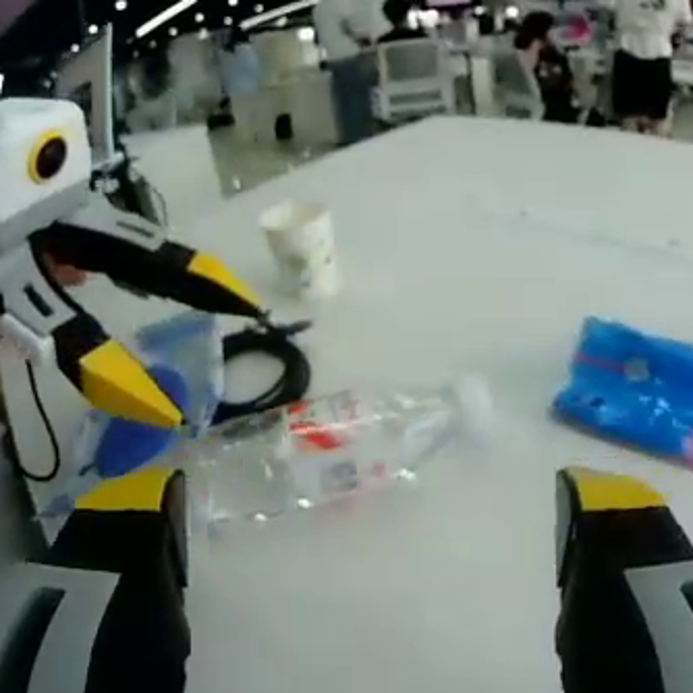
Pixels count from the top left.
Which of the paper cup seen at [299, 229] or the blue packet seen at [650, 391] is the shorter distance from the camera? Tell me briefly.
The blue packet, it seems.

What does the paper cup seen at [299, 229] measure across (inches)? Tell me briefly.
2.2 inches

At what distance from the camera does the bottle seen at [299, 457] appear (inches)? Answer in a sentence.
The camera is 8.1 inches from the bottle seen at [299, 457].

Estimate the actual length of the paper cup seen at [299, 229]. In inches, please. Tell me briefly.
around 4.1 inches

Please estimate how far the blue packet seen at [650, 391] lies from the paper cup seen at [299, 229]. In inches, please. Tell me briefly.
Roughly 12.3 inches.

